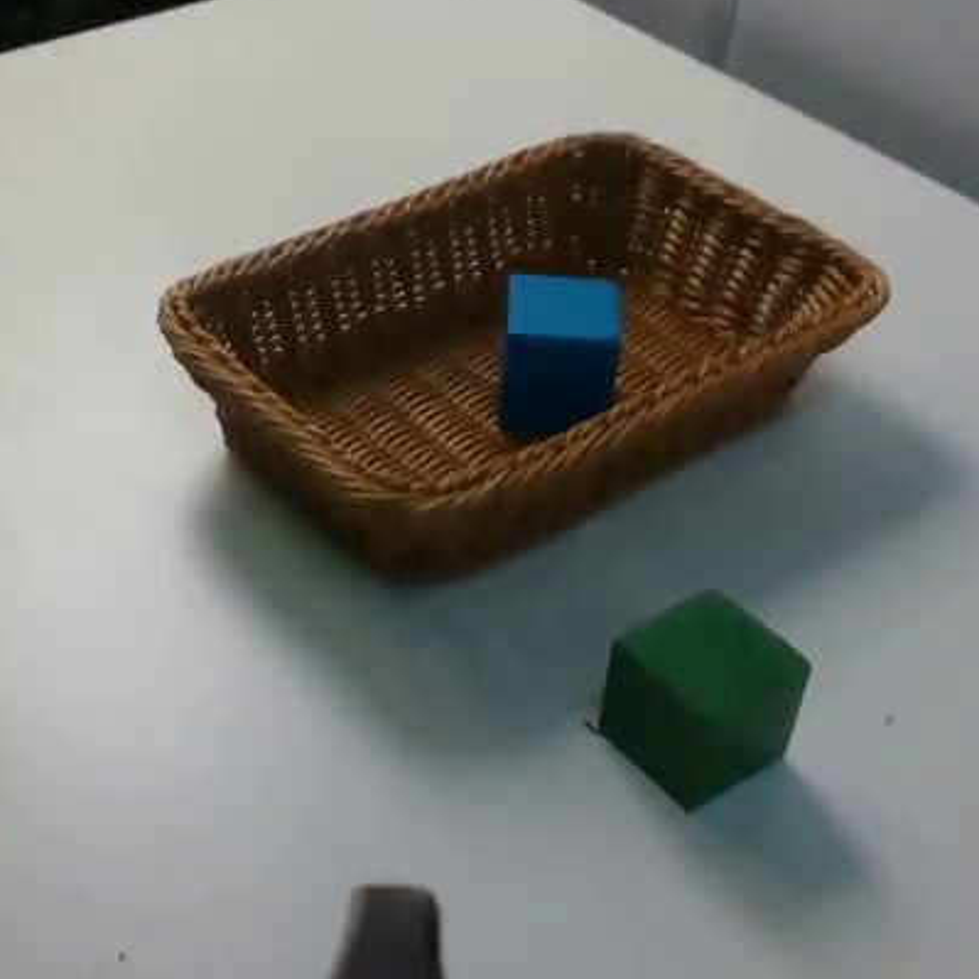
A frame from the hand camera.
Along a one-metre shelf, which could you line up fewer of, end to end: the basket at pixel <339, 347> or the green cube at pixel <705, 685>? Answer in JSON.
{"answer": "the basket"}
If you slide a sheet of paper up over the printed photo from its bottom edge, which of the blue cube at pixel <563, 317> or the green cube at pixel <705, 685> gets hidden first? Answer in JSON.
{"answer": "the green cube"}
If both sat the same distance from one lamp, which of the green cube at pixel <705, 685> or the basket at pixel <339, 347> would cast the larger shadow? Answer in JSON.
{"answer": "the basket"}
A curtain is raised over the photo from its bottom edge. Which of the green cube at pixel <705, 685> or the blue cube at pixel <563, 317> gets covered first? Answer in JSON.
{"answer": "the green cube"}
